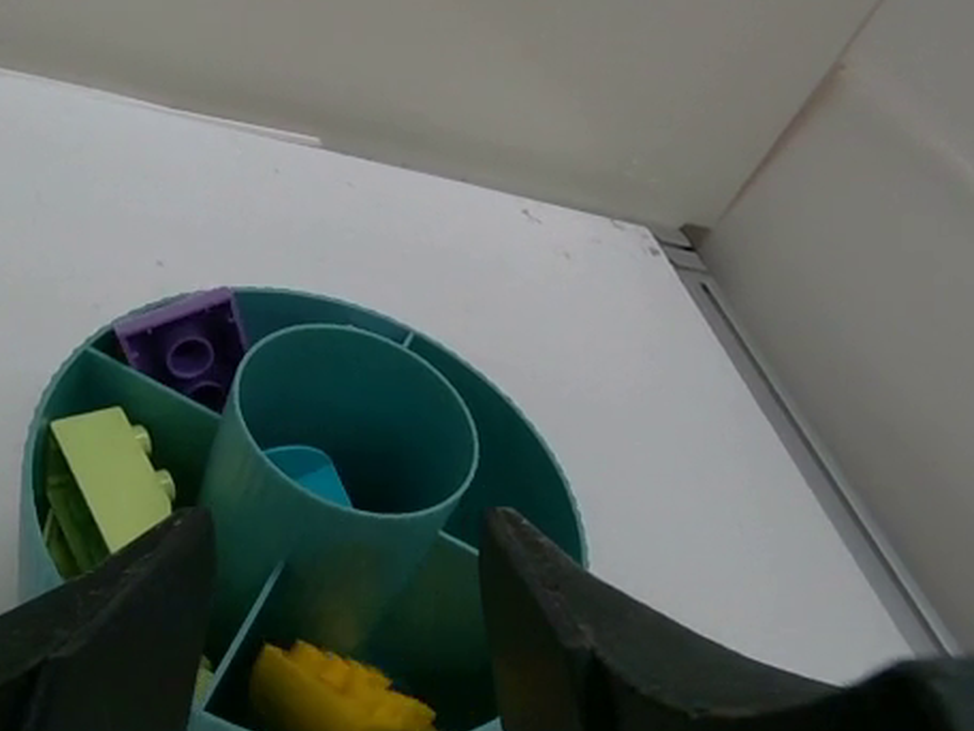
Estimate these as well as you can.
1. By how much, and which way, is the yellow lego near <327, 700> off to the side of the gripper? [cm]
0.4 to the left
